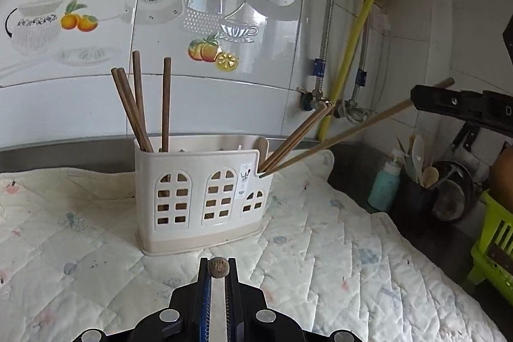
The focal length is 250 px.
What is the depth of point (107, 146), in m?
0.393
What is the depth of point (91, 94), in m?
0.356
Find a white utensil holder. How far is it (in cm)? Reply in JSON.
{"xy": [201, 194], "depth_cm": 31.2}
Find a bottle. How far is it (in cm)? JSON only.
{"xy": [386, 183], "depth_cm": 52.9}
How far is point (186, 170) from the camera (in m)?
0.286
